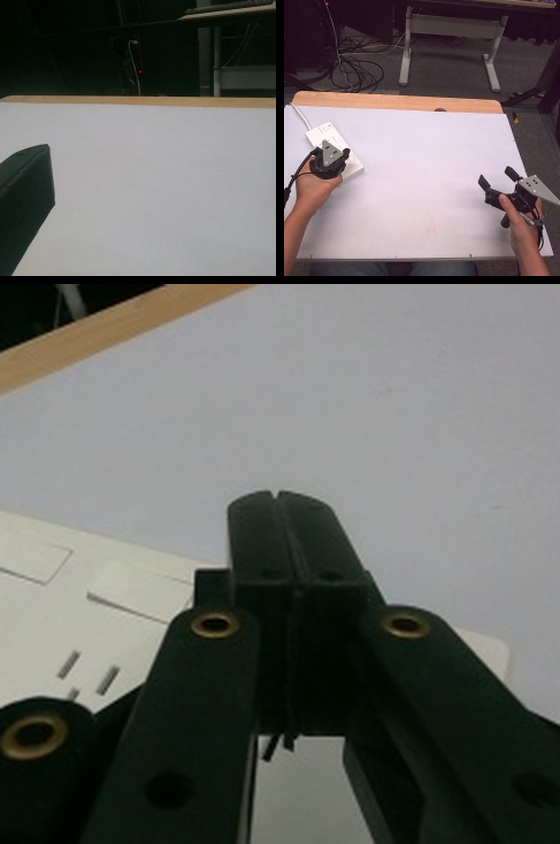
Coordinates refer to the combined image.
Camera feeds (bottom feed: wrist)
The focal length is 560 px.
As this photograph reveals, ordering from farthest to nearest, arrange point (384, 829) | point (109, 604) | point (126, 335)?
point (126, 335) > point (109, 604) > point (384, 829)

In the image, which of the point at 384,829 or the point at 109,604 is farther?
the point at 109,604

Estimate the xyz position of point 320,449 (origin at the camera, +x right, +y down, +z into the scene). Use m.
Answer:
(0.016, -0.045, 0.221)

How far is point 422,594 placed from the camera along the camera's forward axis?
0.557ft

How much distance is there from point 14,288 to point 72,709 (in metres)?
1.874

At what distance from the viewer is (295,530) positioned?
102mm

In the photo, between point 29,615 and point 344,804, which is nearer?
point 344,804

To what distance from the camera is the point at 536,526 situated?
0.181 metres

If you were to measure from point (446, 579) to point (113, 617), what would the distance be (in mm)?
99

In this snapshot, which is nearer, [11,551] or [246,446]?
[11,551]

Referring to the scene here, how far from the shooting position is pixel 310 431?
0.230 metres

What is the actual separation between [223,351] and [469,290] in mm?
127

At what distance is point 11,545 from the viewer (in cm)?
17.0

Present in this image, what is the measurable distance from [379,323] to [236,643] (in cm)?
24.9

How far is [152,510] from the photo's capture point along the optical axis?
21.1cm

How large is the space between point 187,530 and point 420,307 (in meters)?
0.176

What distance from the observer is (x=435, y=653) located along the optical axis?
0.074 meters

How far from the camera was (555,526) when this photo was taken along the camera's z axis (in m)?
0.180

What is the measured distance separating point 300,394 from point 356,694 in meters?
0.187

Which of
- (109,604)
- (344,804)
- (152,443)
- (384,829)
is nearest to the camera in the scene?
(384,829)

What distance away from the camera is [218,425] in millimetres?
241

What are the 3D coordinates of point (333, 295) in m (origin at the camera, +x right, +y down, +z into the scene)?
(0.029, -0.147, 0.306)

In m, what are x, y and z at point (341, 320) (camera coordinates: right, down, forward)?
(0.031, -0.124, 0.286)
